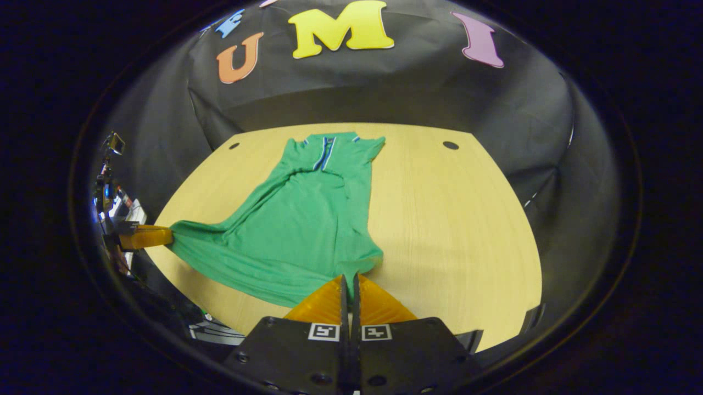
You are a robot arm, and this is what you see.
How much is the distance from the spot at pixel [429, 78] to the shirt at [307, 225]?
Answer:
0.588 meters
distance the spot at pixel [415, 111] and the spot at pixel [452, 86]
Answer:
0.182 meters
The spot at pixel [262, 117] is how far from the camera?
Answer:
0.614 meters
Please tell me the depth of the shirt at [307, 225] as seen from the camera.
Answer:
0.302 meters
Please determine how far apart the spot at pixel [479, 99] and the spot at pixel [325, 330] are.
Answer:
0.723 meters
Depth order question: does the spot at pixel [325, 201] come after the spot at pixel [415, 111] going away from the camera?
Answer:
no
